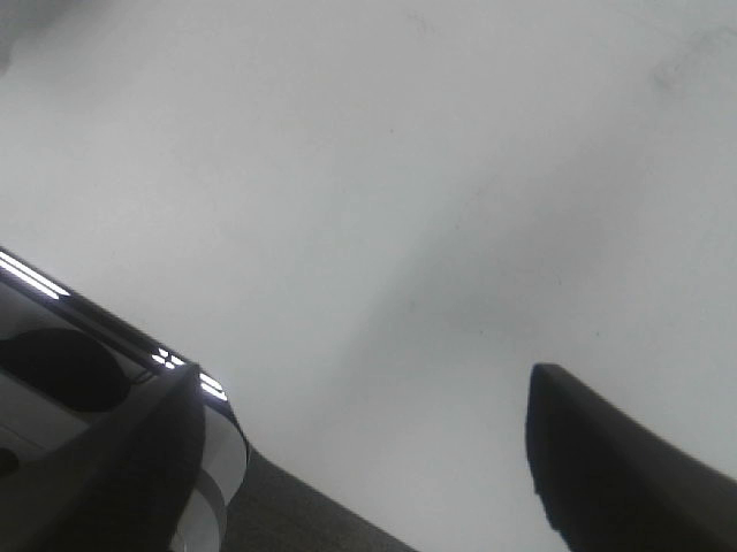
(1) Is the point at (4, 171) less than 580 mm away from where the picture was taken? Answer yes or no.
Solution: yes
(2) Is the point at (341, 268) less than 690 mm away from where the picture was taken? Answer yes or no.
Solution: yes
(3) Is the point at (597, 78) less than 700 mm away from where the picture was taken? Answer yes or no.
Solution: yes
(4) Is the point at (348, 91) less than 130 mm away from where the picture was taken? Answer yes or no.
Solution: no
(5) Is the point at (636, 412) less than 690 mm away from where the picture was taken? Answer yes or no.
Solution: yes
